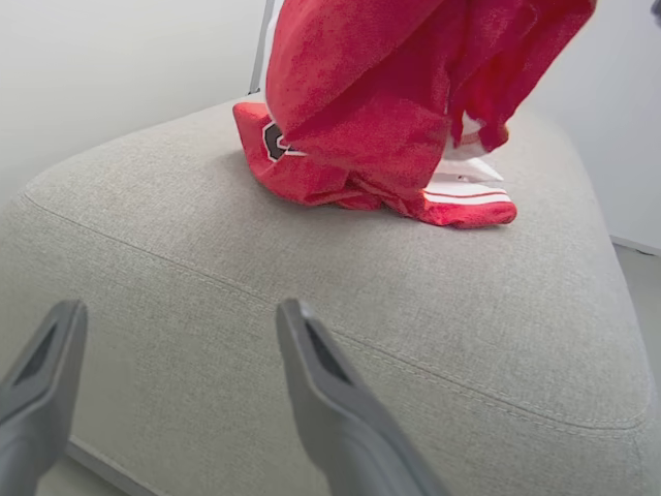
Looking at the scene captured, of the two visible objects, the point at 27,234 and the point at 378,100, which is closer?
the point at 378,100

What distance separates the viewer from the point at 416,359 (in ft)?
1.086

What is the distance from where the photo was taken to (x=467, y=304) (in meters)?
0.367

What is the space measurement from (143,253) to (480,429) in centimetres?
25.2

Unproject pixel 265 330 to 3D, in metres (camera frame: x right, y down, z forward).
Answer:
(-0.043, 0.055, 0.339)

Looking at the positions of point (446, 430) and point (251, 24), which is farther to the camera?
point (251, 24)

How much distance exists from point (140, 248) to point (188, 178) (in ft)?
0.314

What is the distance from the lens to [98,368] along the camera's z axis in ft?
1.241

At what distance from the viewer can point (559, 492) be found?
1.027 ft

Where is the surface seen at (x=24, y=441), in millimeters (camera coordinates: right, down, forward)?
(-43, 28, 62)

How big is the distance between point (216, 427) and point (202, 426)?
0.040ft

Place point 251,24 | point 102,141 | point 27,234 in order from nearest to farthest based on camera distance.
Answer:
point 27,234 < point 102,141 < point 251,24

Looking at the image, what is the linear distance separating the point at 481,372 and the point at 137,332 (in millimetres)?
233

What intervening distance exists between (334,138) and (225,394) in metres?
0.187

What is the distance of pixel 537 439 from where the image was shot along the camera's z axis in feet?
1.036

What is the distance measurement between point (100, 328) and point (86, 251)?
62 mm

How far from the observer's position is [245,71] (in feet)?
4.644

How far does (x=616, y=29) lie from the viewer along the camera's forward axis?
1251mm

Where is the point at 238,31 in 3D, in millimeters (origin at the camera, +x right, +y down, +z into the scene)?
(-233, -550, 1288)

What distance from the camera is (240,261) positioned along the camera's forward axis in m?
0.362

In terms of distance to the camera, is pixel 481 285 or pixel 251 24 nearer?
pixel 481 285

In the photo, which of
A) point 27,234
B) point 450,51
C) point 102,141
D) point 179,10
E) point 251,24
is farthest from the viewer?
point 251,24

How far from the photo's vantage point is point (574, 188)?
66.3 cm
